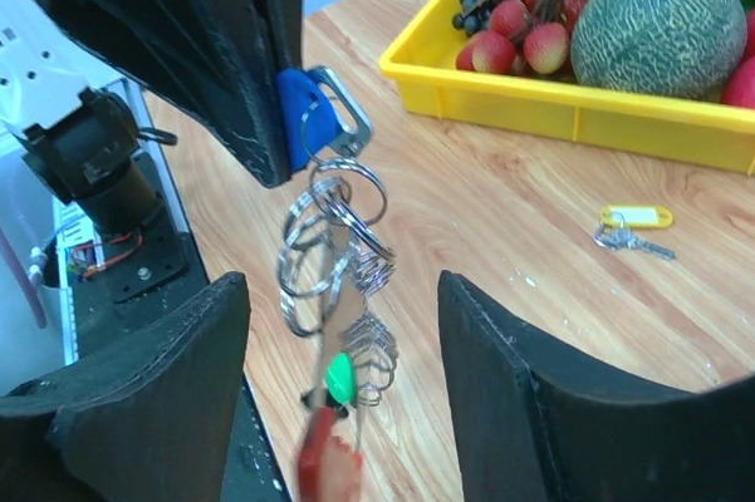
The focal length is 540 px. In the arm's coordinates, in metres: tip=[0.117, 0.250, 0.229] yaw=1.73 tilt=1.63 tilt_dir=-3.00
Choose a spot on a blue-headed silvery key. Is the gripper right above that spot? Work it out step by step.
Blue-headed silvery key: at (304, 111)
Spot straight below the gripper: (322, 285)
Error right in the picture: about 0.004 m
Error up in the picture: about 0.027 m
Picture right, in the arm's axes = (cos(yaw), sin(yaw)) = (cos(1.73), sin(1.73)) = (-0.159, 0.987)
Picture up, in the arm's axes = (-sin(yaw), cos(yaw)) = (-0.987, -0.159)
Move = error right * picture right + error up * picture up = 0.004 * (-0.159, 0.987) + 0.027 * (-0.987, -0.159) = (-0.027, 0.000) m
New position = tip + move = (0.117, 0.250) + (-0.027, 0.000) = (0.090, 0.250) m
Distance to move = sqrt((-0.027)^2 + 0.000^2) = 0.027 m
Lined up (within 0.02 m)? 0.027 >= 0.02, so no
